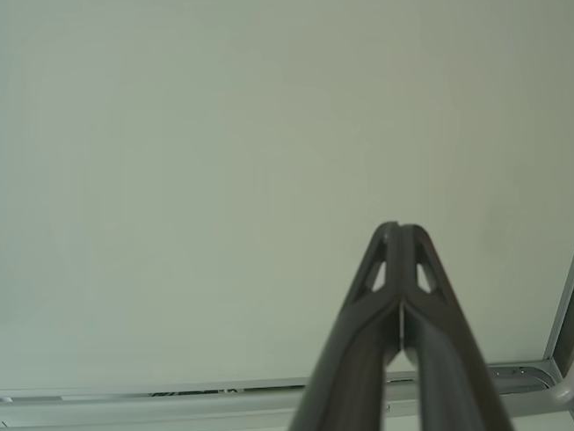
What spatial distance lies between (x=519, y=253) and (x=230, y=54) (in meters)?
0.58

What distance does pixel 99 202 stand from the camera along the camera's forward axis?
0.73 meters

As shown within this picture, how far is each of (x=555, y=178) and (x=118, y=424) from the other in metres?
0.88

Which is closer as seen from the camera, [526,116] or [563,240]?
[526,116]

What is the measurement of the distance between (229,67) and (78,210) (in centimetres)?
33.5

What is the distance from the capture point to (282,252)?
29.94 inches

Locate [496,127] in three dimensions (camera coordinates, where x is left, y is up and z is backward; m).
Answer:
(-0.313, 0.132, -0.600)

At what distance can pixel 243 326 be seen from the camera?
2.810ft

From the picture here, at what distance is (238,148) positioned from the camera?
0.67 metres

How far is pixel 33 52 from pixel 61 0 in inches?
3.15

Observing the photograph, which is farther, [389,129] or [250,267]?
[250,267]

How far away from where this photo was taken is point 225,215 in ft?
2.40

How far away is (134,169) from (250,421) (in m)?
0.49

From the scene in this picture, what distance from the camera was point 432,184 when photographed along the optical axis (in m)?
0.66

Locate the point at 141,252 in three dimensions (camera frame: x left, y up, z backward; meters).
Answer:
(0.231, -0.061, -0.781)

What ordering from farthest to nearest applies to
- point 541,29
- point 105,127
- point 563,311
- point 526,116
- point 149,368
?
point 149,368 > point 563,311 > point 105,127 > point 526,116 > point 541,29

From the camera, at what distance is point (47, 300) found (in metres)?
0.86

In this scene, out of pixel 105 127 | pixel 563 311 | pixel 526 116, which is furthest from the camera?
pixel 563 311

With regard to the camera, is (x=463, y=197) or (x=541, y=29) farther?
(x=463, y=197)

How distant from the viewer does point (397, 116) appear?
0.61 metres

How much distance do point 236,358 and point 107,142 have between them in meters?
0.47

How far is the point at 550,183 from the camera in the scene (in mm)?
634

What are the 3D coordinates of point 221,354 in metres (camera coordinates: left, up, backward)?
(0.121, -0.272, -0.904)
